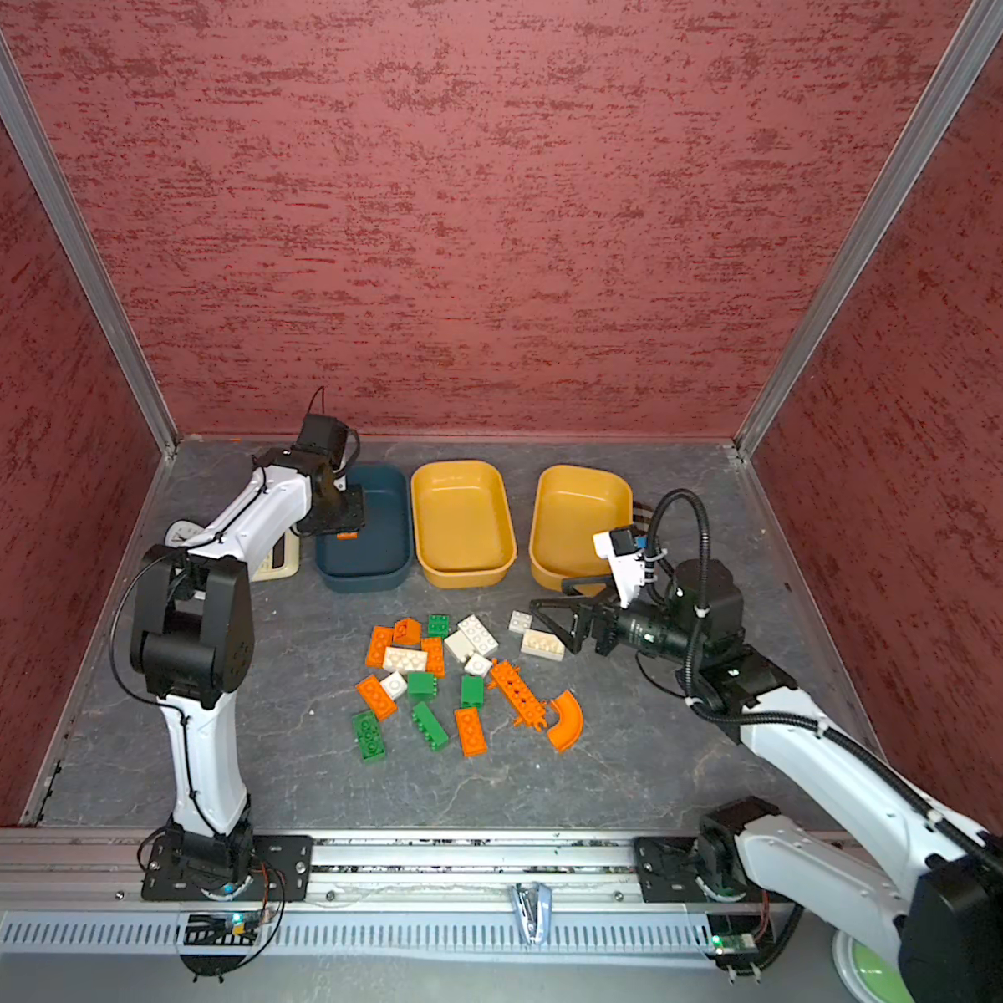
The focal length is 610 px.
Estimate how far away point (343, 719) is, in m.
0.881
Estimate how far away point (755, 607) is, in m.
1.012
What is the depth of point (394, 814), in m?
0.797
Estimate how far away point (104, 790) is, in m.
0.814
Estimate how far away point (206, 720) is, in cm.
56.3
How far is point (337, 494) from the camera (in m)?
0.841
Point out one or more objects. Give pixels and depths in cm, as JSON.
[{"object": "orange long lego beam", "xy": [506, 679], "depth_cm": 90.4}, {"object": "aluminium front rail", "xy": [39, 866], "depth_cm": 76.3}, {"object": "orange curved lego piece", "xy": [567, 731], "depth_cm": 86.1}, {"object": "green lego cube", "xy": [471, 689], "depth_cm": 87.9}, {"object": "green long lego brick", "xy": [430, 726], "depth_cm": 84.6}, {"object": "white lego block", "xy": [458, 641], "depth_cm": 94.4}]
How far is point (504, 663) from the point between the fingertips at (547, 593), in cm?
18.8
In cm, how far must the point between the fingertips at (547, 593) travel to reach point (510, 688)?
19.4
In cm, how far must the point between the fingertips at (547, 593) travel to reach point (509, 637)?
19.9
